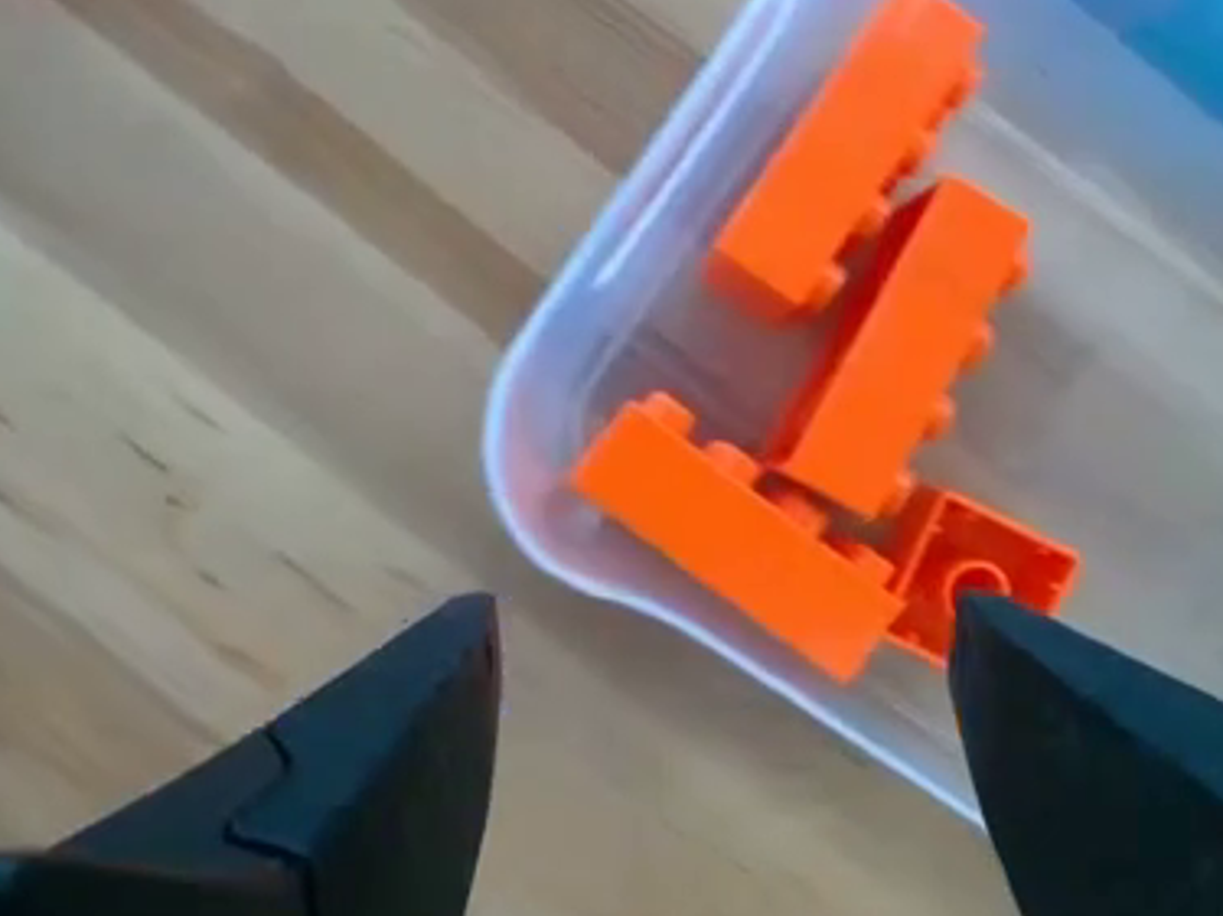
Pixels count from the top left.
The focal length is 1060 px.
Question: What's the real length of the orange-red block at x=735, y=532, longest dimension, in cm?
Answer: 6.5 cm

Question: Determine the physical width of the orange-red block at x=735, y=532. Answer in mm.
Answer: 21 mm

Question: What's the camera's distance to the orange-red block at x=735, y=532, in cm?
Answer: 19.9 cm

